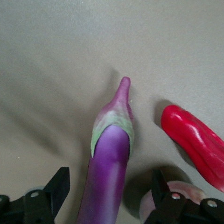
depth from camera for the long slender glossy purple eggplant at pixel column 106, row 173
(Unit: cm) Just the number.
15.5

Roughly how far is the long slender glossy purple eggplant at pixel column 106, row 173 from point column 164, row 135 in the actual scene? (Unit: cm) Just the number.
7.2

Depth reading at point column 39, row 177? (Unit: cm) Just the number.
20.0

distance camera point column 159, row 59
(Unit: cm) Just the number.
16.6

